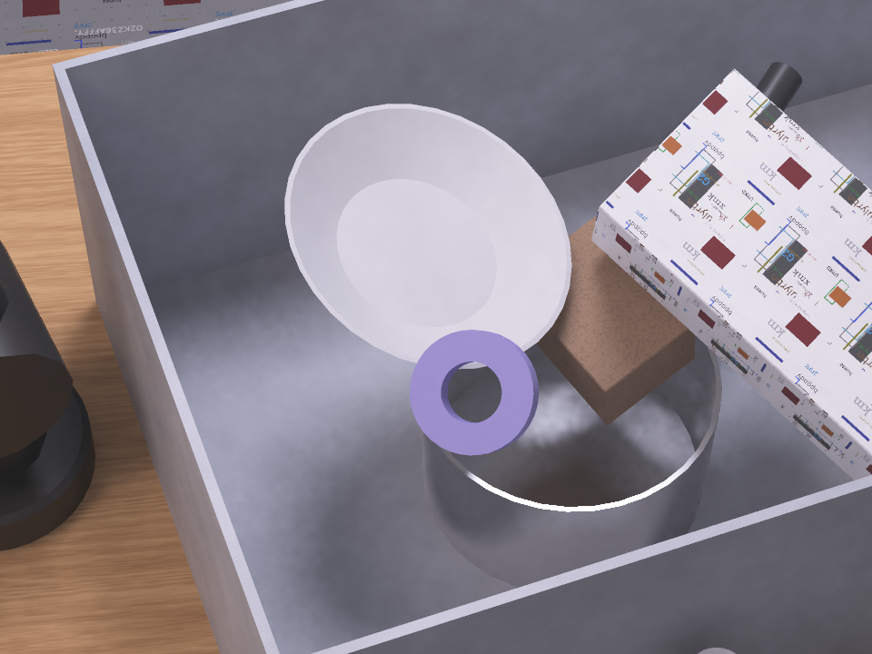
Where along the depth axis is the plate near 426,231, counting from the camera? About 5 feet from the camera.
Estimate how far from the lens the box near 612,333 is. The camera is 5 feet from the box near 612,333.
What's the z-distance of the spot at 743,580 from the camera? About 4 feet from the camera.
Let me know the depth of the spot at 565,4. 5 feet.
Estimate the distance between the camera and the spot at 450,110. Estimated at 5 feet.
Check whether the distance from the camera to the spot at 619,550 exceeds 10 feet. No.
